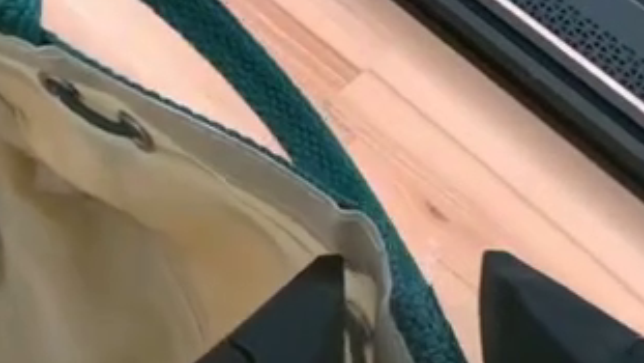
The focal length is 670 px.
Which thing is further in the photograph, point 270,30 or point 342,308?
point 270,30

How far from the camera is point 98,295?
211 mm

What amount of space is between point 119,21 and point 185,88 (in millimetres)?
47

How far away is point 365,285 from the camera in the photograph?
0.111 metres

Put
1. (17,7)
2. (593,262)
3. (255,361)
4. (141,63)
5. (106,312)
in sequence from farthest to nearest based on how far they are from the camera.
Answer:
(141,63)
(593,262)
(106,312)
(17,7)
(255,361)

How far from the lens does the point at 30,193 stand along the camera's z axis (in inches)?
8.45

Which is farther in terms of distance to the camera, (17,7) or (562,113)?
(562,113)

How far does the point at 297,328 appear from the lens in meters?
0.077

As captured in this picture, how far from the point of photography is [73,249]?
213 mm

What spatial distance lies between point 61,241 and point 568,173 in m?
0.190

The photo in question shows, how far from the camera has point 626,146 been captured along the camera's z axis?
254mm

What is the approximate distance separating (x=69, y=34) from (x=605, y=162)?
0.753ft

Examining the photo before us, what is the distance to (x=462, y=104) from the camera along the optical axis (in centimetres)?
27.9

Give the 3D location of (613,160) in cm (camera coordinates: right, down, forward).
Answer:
(11.8, -0.8, 26.6)

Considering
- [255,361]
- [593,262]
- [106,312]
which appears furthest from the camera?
[593,262]

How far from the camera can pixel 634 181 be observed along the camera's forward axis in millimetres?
263

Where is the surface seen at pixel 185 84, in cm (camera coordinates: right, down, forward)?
(-5.6, -4.0, 27.8)

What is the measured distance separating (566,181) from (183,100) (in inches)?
6.18

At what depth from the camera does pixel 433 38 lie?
29.4 centimetres

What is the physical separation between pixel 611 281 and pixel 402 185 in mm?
86

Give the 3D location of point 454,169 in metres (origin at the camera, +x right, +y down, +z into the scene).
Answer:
(0.053, -0.005, 0.266)

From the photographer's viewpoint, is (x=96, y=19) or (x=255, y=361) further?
(x=96, y=19)
